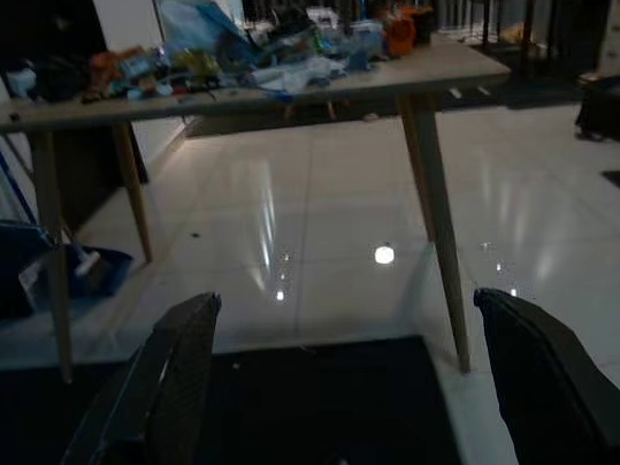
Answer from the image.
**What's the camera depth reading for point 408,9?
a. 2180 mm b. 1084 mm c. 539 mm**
b

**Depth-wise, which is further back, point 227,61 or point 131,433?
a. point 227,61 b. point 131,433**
a

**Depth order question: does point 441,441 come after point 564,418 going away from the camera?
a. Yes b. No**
a

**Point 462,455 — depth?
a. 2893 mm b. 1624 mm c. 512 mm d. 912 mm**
d

